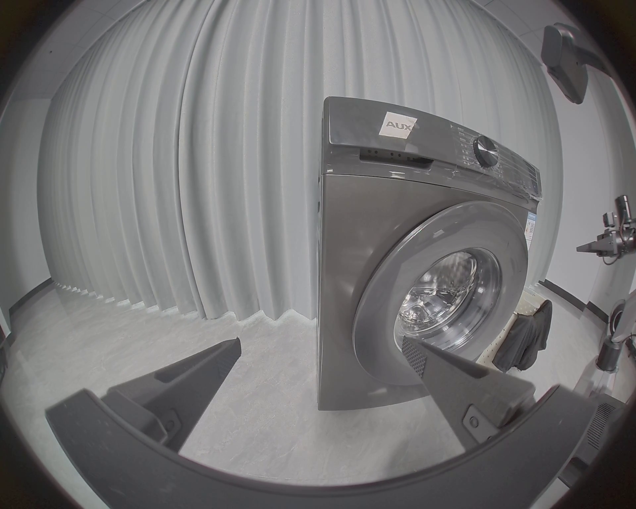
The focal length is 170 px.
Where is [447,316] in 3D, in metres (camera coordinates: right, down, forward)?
(0.409, 0.196, 0.444)

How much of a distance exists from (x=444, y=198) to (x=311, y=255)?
64.5 centimetres

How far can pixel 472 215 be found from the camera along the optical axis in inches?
9.30

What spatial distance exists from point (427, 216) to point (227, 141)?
851 mm

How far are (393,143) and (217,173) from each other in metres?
0.76

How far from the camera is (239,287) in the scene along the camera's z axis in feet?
2.94

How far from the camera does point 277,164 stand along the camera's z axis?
28.67 inches

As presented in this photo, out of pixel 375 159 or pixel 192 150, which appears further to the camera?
pixel 192 150

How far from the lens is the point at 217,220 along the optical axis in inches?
30.14

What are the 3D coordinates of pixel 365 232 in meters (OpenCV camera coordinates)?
(0.078, -0.035, 0.271)

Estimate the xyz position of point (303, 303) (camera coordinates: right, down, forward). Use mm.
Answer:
(-78, 274, 950)

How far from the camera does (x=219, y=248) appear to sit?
0.82 meters

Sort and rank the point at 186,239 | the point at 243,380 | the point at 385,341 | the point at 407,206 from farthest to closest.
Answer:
the point at 186,239 > the point at 243,380 > the point at 385,341 > the point at 407,206

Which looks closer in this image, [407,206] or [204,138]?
[407,206]

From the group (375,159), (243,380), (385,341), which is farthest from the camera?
(243,380)

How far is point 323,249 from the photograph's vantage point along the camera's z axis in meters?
0.28

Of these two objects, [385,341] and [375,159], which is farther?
[385,341]

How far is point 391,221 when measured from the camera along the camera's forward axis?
10.38 inches

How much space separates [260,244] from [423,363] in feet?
2.73

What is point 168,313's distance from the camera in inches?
35.66

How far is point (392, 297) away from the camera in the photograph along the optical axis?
0.29 metres

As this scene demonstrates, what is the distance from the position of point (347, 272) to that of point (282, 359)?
653 mm

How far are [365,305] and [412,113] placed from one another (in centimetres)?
32.9
